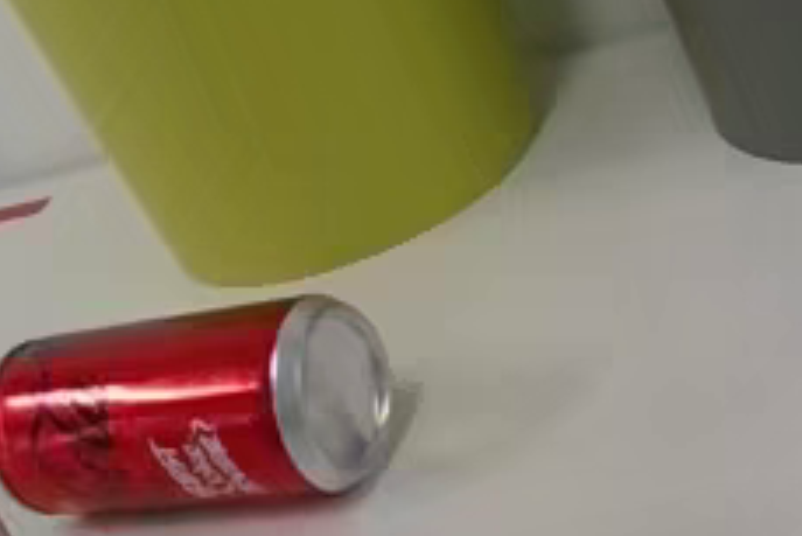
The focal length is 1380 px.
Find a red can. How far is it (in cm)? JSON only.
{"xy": [309, 394], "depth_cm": 34.6}
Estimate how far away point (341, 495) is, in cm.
36.9
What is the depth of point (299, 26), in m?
0.45
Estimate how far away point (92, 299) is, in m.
0.55
